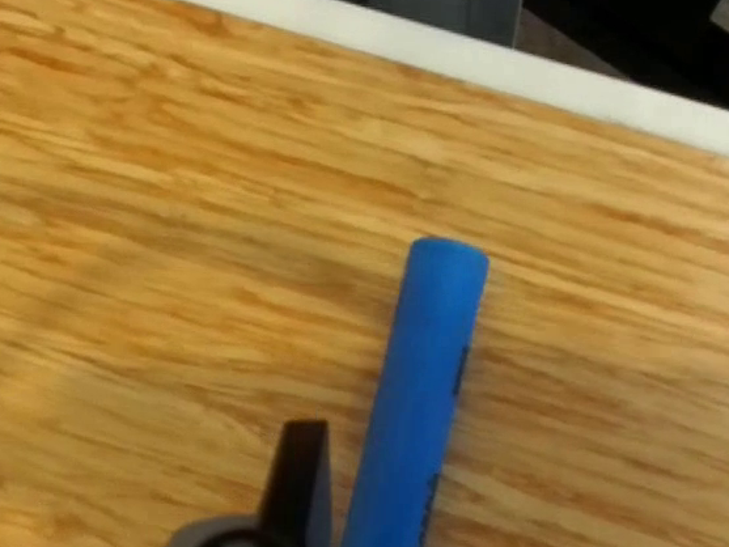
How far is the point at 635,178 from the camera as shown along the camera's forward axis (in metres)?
0.231

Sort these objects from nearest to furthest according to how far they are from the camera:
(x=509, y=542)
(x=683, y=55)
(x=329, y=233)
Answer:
1. (x=509, y=542)
2. (x=329, y=233)
3. (x=683, y=55)

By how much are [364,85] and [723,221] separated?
92 mm

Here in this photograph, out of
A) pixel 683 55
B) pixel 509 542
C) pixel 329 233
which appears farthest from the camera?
pixel 683 55

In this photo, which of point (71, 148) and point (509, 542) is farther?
point (71, 148)

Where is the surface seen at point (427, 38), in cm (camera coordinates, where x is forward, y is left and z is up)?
(24.6, -1.6, 5.9)

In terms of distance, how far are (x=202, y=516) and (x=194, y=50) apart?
0.366 feet

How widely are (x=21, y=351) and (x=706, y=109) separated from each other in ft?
0.578

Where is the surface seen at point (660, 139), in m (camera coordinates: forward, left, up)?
(0.235, -0.072, 0.033)

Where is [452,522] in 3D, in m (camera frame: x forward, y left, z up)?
(0.206, -0.019, -0.055)

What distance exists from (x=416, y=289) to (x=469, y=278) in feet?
0.037

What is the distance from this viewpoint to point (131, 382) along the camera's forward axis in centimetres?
21.6

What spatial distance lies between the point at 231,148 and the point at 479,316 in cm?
7.1

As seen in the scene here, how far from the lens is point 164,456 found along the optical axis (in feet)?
0.693

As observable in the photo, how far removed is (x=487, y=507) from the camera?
20.7 centimetres

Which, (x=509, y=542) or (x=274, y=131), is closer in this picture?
(x=509, y=542)

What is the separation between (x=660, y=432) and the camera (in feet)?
0.697

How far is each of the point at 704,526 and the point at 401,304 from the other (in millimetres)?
84

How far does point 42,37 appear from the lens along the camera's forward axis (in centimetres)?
24.0

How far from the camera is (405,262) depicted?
8.83 inches

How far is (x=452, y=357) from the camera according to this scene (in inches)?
7.81

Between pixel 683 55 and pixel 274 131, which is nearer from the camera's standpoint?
pixel 274 131

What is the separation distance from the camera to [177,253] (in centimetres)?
22.4
